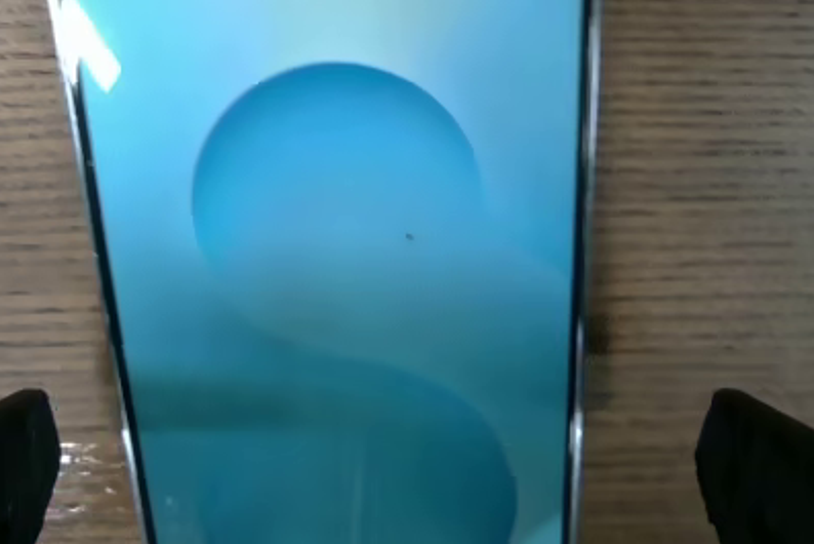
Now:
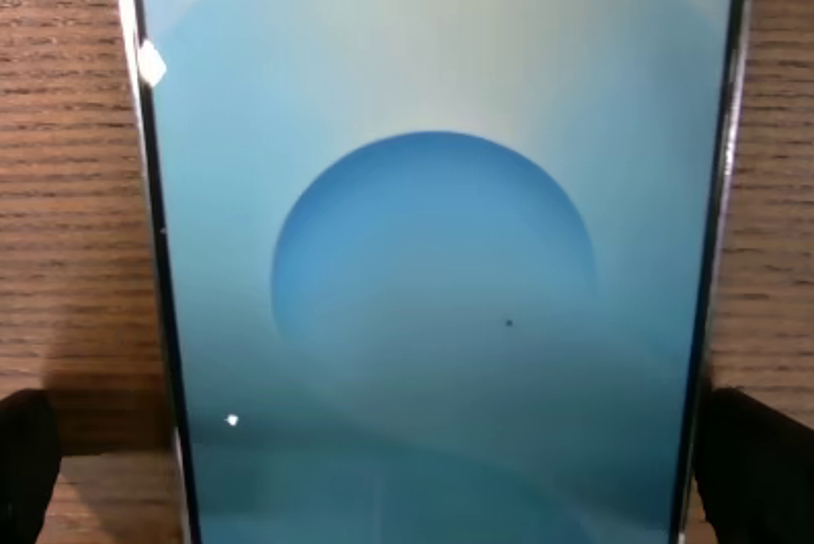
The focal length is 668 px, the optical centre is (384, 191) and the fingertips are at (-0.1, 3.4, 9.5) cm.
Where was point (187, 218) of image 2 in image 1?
[113, 152]
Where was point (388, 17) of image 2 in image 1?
out of view
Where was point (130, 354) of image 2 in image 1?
[70, 288]
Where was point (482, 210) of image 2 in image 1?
[377, 133]
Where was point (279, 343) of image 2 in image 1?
[203, 267]
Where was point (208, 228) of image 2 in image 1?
[132, 161]
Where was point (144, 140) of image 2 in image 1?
[69, 85]
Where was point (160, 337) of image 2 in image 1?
[95, 271]
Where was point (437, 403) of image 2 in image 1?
[348, 313]
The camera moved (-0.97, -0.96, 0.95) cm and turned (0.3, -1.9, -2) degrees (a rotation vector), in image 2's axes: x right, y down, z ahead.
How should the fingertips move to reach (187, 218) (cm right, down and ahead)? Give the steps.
Match in image 1: (113, 152)
Lens distortion: small
Corrected for the turn = (113, 152) rotated by (-0.3, 1.9, 2) degrees = (140, 147)
Parallax in y = 147 − 218 = -71 px
Pixels from centre = 147 − 191 = -44 px
Depth = (focal length × move down − pixels from centre × move ahead) / parallax = (668 × (-0.96) − (-44) × 0.95) / (-71) = (-641.28 − (-41.8)) / (-71) = -599.48 / (-71) = 8.4 cm
Right of the camera = (x − centre x) × depth / focal length = (187 − 384) × 8.4 / 668 = -2.5 cm
Down from the camera = (y − centre y) × depth / focal length = (218 − 191) × 8.4 / 668 = 0.3 cm
Offset = (right, down, depth) − fingertips = (-2.5, 0.3, 8.4) − (-0.1, 3.4, 9.5) = (-2.4, -3.1, -1.1) cm
Between the fingers? no
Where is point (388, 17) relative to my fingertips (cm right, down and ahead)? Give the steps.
Match in image 1: out of view, so can't triangulate
Estimated depth ≈ 7.5 cm
Right of the camera = (x − centre x) × depth / focal length = (388 − 384) × 7.5 / 668 = 0.0 cm
Down from the camera = (y − centre y) × depth / focal length = (17 − 191) × 7.5 / 668 = -2.0 cm
Offset = (right, down, depth) − fingertips = (0.0, -2.0, 7.5) − (-0.1, 3.4, 9.5) = (0.1, -5.4, -2.0) cm
Between the fingers? no
